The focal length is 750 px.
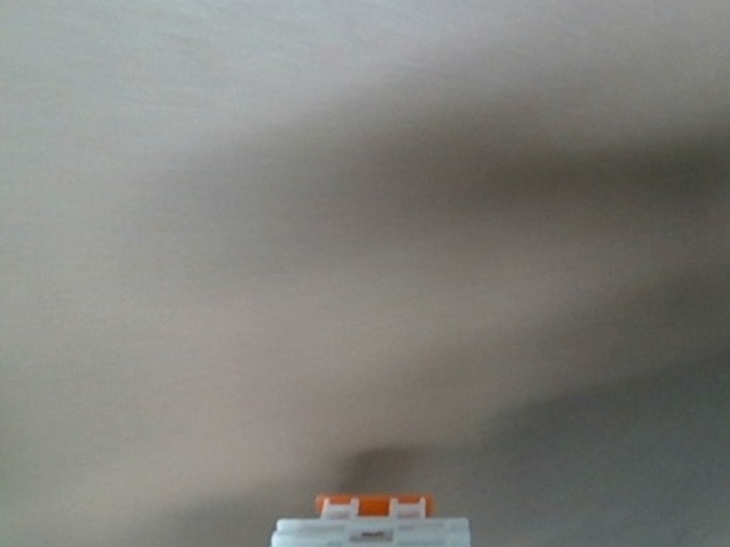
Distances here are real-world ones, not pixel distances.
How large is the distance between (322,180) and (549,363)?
6.6cm

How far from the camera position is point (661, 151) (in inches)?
6.03

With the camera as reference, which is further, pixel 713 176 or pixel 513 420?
pixel 513 420

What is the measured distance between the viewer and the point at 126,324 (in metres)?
0.176

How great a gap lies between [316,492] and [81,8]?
0.389 ft

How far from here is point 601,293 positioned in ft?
0.535

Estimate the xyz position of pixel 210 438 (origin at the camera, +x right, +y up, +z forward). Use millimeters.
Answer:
(-38, -40, 183)

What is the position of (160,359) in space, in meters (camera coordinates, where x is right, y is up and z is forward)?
(-0.048, -0.020, 0.178)

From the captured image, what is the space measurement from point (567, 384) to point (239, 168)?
3.46 inches

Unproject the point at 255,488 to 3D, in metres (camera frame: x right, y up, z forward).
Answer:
(-0.028, -0.054, 0.186)

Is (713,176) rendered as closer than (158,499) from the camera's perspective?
Yes

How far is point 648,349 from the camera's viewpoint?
0.545 ft

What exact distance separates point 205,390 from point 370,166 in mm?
66

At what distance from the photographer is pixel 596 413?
172 millimetres

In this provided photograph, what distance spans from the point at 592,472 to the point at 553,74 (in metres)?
0.094

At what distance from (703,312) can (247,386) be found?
0.350 ft

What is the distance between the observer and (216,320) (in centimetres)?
17.4

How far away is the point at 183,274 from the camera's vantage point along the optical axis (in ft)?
0.562

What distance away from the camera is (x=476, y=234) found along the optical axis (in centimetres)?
16.2

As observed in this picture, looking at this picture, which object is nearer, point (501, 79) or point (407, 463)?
point (501, 79)

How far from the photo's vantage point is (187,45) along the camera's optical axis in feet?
0.514
